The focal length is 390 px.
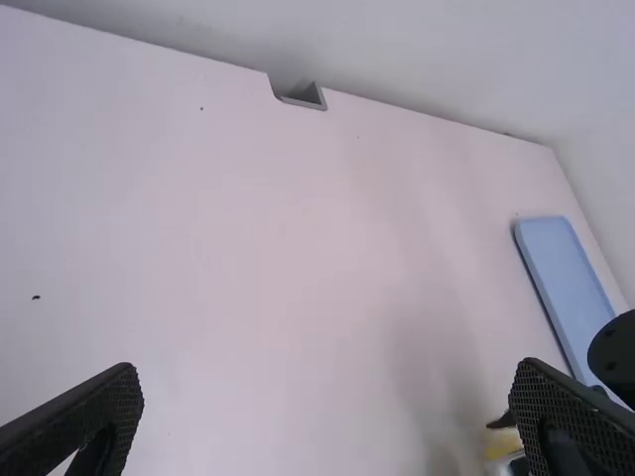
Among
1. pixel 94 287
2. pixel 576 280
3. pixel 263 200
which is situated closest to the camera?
pixel 94 287

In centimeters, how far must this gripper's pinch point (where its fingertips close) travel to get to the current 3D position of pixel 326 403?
19.2

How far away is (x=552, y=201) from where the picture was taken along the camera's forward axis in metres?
0.761

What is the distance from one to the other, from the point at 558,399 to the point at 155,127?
271mm

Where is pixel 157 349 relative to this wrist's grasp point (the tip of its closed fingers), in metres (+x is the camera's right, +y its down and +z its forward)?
(-0.094, 0.025, 0.119)

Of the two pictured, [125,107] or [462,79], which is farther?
[462,79]

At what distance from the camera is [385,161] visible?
432mm

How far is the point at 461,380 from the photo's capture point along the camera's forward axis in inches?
14.83

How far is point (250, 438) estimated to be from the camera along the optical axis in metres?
0.228

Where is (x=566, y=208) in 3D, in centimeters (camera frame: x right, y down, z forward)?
(50.2, -6.9, 80.3)

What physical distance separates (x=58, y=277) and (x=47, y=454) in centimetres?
16.1

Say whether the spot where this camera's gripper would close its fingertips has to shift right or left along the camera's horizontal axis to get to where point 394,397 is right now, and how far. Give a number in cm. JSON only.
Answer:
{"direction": "right", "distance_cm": 5.5}

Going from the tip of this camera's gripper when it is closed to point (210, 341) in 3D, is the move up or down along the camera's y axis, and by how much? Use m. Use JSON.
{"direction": "down", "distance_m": 0.026}

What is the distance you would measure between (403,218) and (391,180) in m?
0.045

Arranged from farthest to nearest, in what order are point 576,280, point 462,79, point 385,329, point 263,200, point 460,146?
1. point 576,280
2. point 460,146
3. point 462,79
4. point 385,329
5. point 263,200

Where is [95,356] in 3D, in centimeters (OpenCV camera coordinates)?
(-11.7, 5.8, 19.4)

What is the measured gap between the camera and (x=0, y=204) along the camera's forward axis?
19.2cm

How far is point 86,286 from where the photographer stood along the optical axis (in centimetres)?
20.3

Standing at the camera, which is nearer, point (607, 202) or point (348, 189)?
point (348, 189)

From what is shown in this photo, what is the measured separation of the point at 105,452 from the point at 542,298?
1.974ft

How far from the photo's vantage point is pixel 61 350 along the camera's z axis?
7.31 inches

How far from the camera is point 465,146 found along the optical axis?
1.936 feet

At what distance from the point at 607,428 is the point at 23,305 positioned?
22.5cm

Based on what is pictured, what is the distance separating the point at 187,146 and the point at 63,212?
0.312ft

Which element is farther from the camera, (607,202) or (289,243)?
(607,202)

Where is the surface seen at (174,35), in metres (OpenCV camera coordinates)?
(-0.124, -0.168, 0.312)

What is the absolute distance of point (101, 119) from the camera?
0.242m
